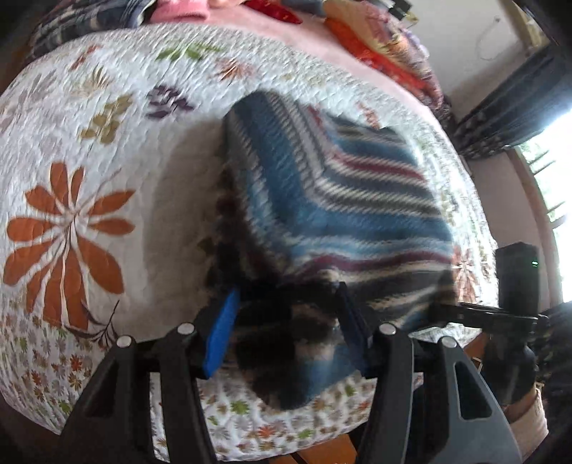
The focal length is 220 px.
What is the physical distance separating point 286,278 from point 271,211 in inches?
1.50

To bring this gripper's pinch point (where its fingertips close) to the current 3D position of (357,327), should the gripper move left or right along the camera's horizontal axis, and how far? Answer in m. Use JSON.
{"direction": "right", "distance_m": 0.029}

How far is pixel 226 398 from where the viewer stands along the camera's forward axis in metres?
0.123

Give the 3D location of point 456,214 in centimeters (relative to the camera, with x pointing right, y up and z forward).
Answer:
(40.1, 4.8, 40.5)

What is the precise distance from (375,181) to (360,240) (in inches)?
2.87

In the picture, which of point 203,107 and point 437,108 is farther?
point 437,108

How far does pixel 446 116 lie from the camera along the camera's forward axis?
1.711 metres

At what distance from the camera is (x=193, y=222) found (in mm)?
170

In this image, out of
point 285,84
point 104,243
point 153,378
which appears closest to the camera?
point 153,378

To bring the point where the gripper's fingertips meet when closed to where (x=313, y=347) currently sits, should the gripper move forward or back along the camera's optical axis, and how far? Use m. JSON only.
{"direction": "back", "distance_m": 0.025}

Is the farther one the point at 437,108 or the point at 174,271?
the point at 437,108

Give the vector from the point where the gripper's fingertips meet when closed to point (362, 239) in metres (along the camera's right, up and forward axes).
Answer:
(0.059, 0.031, 0.034)

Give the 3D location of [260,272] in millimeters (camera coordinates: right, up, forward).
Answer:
(-14, -19, 112)

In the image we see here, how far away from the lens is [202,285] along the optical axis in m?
0.156

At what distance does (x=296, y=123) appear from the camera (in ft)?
0.550

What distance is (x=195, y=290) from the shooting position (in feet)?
0.497

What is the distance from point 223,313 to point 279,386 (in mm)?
54

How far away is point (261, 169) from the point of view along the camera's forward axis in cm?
13.1

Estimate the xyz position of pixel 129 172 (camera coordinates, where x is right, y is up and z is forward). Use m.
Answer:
(-0.144, 0.057, 0.157)

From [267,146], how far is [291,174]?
0.088ft

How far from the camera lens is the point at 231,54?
286mm

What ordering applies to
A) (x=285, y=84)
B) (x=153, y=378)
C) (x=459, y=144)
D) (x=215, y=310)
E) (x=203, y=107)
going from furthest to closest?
(x=459, y=144)
(x=285, y=84)
(x=203, y=107)
(x=153, y=378)
(x=215, y=310)

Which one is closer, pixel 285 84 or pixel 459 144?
pixel 285 84

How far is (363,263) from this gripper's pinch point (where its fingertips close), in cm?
6.5

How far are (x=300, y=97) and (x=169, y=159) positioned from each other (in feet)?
0.792

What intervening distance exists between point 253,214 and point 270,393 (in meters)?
0.102

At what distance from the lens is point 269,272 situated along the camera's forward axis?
110mm
